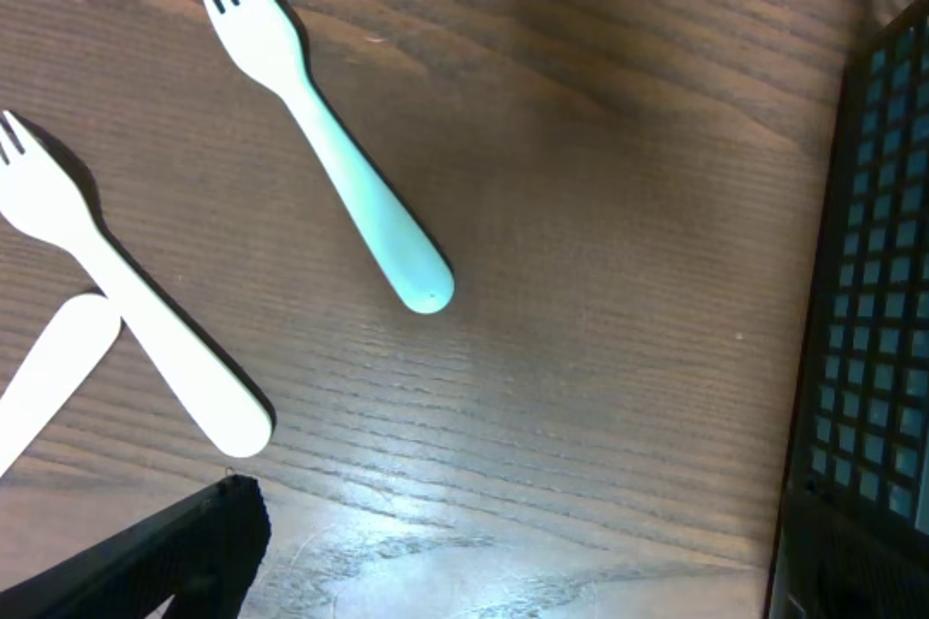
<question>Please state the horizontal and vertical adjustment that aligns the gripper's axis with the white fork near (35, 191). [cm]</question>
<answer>18.0 to the left, then 2.1 up</answer>
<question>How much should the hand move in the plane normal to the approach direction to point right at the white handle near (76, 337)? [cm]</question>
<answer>16.9 to the left, then 3.0 down</answer>
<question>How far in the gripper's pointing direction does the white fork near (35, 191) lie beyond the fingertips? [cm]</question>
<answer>13.3</answer>
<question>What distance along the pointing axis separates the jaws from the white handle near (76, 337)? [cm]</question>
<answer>11.4</answer>
